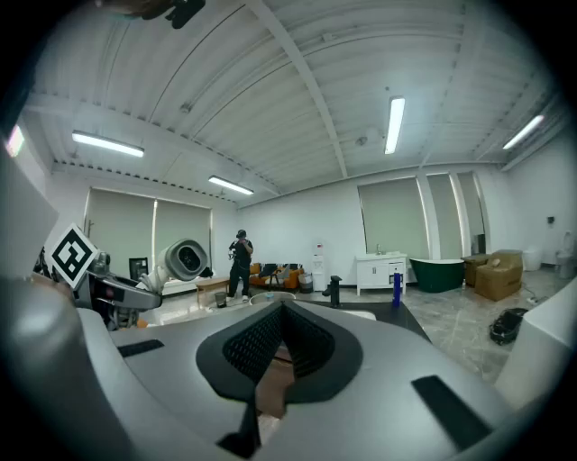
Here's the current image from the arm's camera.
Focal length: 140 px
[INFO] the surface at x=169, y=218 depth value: 9.1 ft
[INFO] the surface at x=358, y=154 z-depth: 7.4 ft
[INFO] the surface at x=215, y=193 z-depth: 11.5 ft
